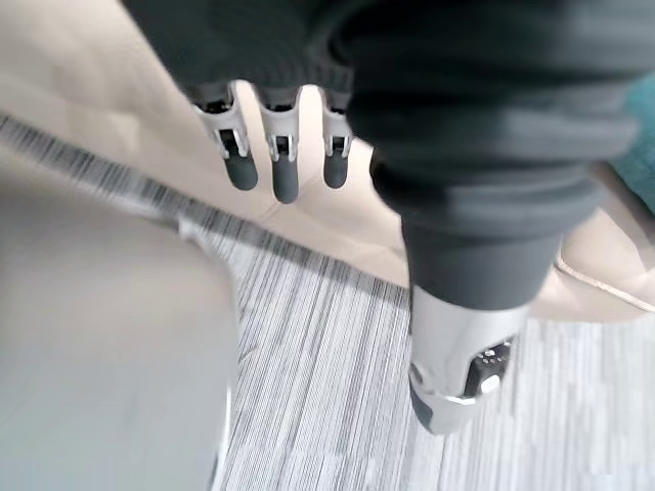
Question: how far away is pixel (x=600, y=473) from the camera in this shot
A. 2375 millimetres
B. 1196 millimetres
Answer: B

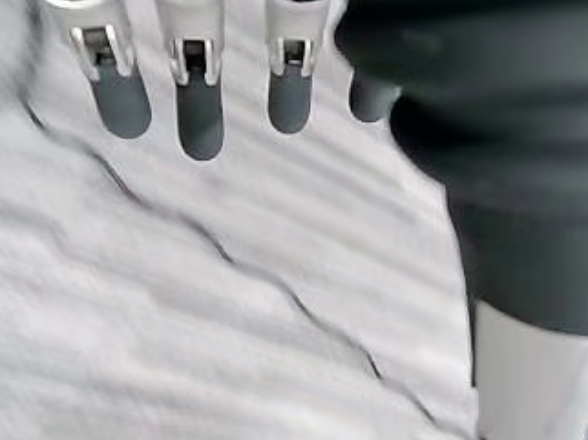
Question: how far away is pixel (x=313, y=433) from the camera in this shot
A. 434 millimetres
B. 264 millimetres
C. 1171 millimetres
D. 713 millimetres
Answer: D

